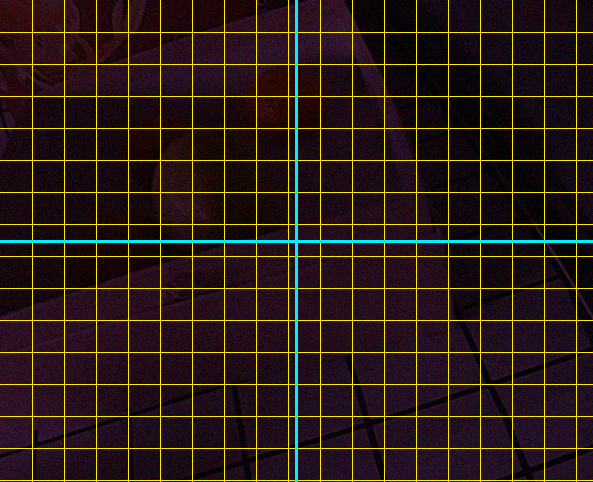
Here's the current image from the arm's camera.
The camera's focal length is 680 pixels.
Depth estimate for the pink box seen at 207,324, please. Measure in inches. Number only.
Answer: 9.8
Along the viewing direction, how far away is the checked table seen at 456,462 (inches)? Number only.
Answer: 8.7
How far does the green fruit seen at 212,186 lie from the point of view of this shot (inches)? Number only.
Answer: 11.7
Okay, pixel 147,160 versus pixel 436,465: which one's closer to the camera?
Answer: pixel 436,465
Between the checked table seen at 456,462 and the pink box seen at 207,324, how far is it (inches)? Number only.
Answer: 4.0
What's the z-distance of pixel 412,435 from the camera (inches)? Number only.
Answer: 9.2
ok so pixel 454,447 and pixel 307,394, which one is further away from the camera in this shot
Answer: pixel 307,394
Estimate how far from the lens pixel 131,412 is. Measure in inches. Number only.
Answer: 10.9
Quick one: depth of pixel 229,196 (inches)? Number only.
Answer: 11.7
